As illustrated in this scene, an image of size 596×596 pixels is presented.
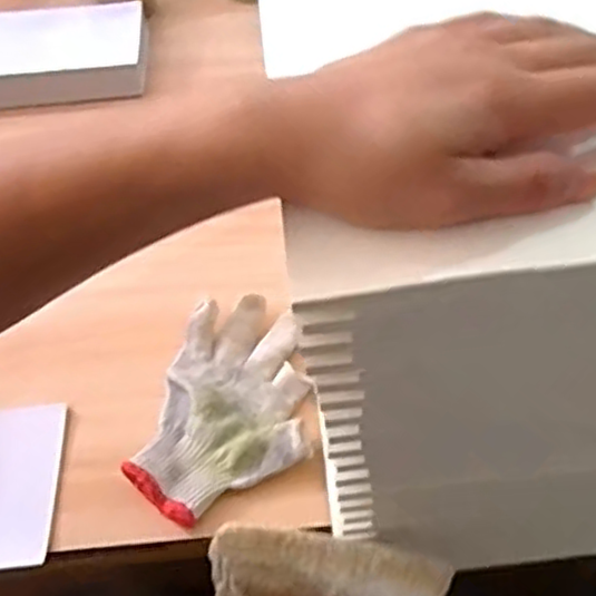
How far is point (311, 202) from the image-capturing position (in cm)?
29.9

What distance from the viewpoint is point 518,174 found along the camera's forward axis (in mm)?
284

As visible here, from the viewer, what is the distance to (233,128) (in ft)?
0.93

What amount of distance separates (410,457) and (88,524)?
267mm

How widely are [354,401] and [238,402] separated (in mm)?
256

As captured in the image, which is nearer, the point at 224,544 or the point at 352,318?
the point at 352,318

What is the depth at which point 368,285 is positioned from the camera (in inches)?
11.39

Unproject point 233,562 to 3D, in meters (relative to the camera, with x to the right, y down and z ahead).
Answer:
(-0.032, 0.135, 0.397)

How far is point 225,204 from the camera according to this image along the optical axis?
308mm

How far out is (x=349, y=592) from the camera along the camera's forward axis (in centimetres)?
40.2

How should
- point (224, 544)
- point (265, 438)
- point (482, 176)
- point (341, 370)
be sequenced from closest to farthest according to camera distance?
point (482, 176) < point (341, 370) < point (224, 544) < point (265, 438)

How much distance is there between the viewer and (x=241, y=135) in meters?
0.28

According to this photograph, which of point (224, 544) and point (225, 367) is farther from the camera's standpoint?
point (225, 367)

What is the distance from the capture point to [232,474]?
1.784 ft

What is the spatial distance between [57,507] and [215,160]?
1.143 feet

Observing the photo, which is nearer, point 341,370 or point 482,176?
point 482,176

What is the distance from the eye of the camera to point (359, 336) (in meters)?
0.31

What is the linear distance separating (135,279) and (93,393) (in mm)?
119

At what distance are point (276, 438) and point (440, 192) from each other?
312 mm

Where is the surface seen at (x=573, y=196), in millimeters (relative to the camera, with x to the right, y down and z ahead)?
(107, -39, 297)

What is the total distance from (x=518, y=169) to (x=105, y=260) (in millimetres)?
170

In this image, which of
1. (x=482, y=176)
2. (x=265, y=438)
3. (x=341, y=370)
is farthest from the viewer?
(x=265, y=438)

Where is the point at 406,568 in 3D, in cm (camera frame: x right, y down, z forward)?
(5.8, 14.5, 40.9)
